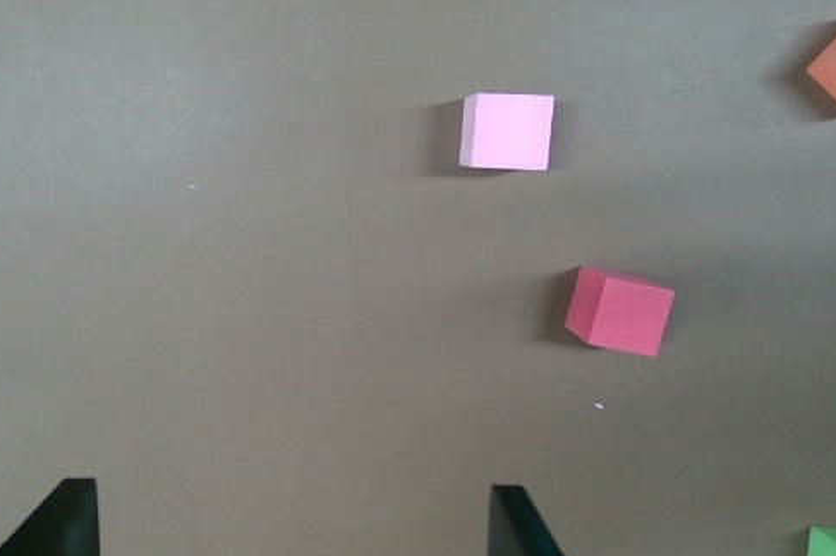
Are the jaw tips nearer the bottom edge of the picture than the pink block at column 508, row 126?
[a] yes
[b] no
a
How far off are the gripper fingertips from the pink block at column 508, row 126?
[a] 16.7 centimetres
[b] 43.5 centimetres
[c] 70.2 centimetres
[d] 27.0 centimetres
b
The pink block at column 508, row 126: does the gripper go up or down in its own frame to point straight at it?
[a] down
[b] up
b
